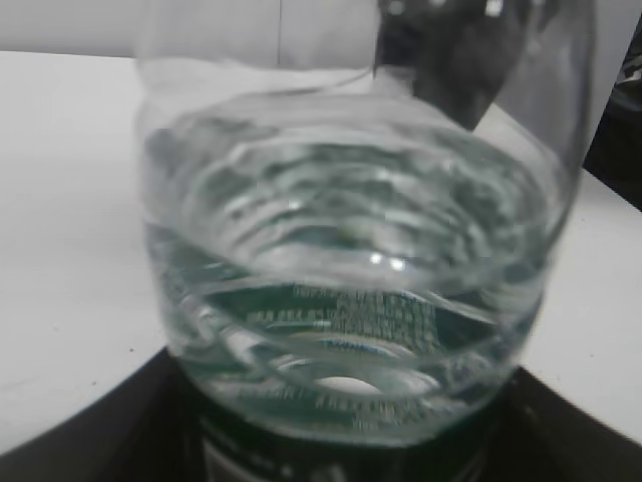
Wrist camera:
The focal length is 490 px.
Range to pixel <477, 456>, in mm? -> 94 millimetres
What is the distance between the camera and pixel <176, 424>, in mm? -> 90 millimetres
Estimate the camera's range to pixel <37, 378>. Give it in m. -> 0.157 metres
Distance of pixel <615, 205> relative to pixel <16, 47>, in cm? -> 52.0 centimetres
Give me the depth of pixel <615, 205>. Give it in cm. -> 33.8 centimetres
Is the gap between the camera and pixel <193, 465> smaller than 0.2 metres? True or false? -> true
